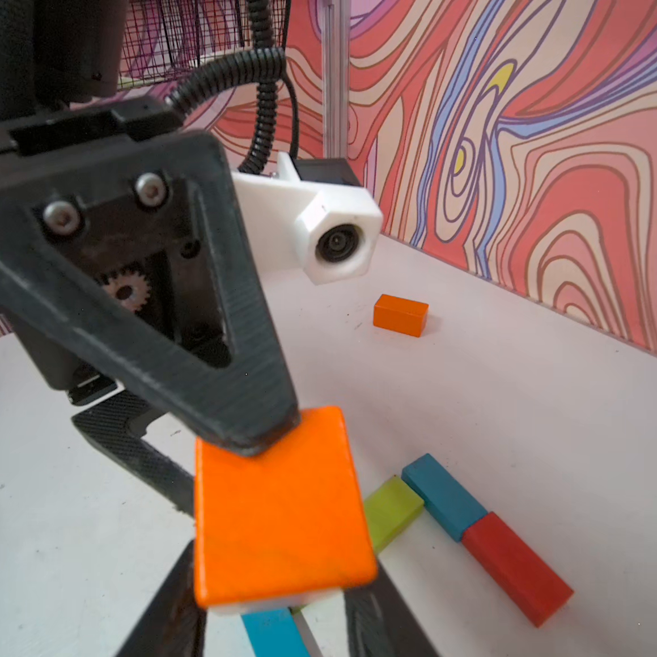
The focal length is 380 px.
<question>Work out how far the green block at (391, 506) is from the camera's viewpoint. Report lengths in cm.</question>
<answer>29.5</answer>
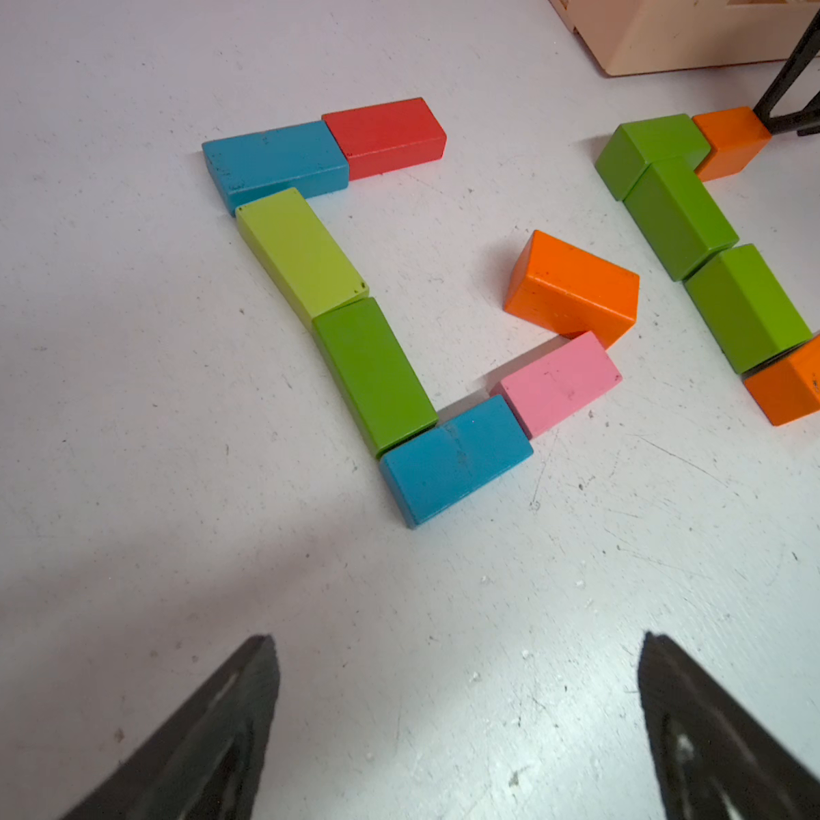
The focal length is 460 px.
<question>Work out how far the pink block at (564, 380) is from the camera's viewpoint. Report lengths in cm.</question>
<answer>21.4</answer>
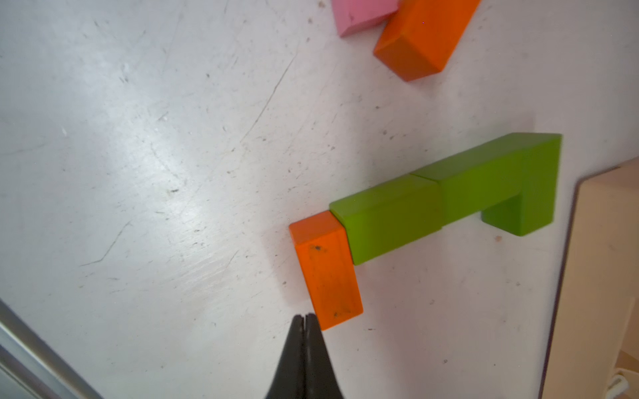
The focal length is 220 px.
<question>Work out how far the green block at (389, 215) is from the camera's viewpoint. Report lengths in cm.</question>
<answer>12.9</answer>
